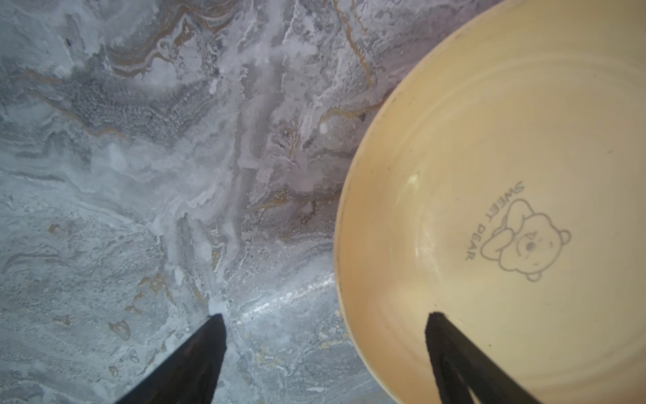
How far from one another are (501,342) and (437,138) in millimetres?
116

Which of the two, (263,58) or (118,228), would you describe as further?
(118,228)

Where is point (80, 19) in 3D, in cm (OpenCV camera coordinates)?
(-13.2, -9.0, 12.2)

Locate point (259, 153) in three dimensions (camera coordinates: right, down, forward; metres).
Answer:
(-0.036, -0.023, 0.127)

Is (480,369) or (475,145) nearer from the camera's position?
(480,369)

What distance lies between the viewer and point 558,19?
8.5 cm

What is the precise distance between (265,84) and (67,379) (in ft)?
0.80

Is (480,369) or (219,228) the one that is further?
(219,228)

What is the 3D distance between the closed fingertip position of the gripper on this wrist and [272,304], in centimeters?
5.7

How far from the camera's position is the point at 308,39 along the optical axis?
0.12m

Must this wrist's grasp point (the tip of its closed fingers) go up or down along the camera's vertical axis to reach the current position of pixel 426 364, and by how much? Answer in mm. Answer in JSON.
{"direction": "down", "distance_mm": 36}

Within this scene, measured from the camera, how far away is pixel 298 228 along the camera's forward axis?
0.13 meters

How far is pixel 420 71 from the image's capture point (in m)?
0.09

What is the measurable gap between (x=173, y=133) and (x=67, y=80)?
66mm

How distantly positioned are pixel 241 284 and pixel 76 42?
15.6 cm

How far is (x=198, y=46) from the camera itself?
12.0cm

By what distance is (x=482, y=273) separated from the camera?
0.405ft

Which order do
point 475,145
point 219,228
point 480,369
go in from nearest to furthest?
point 480,369 → point 475,145 → point 219,228

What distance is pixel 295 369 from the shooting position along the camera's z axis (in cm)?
14.7

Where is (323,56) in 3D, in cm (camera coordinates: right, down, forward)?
(-0.1, -6.7, 11.6)

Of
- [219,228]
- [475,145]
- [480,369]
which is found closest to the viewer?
[480,369]

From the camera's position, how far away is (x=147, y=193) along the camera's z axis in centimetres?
13.6

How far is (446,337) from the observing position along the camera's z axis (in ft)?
0.26

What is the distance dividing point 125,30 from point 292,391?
224 mm

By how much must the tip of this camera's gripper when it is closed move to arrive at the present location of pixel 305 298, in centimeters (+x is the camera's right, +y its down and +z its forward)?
(-1.1, 0.7, 4.4)

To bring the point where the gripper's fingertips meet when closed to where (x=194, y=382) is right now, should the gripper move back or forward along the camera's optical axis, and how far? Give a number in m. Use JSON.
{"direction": "back", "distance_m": 0.018}

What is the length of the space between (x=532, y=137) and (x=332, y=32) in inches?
4.24
